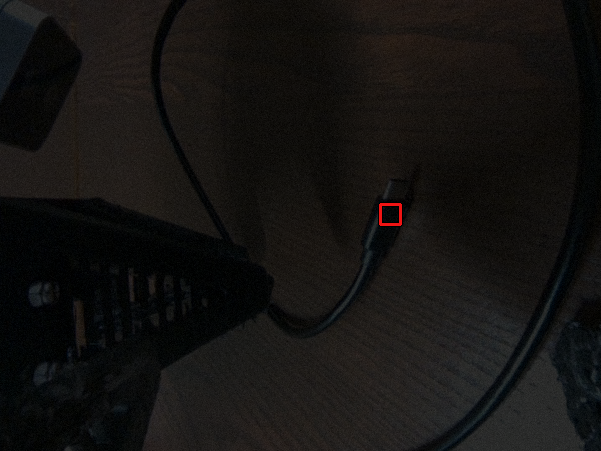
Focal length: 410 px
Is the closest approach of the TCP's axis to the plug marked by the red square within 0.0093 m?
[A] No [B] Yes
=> [A]
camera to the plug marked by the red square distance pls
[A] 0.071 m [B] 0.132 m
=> [B]
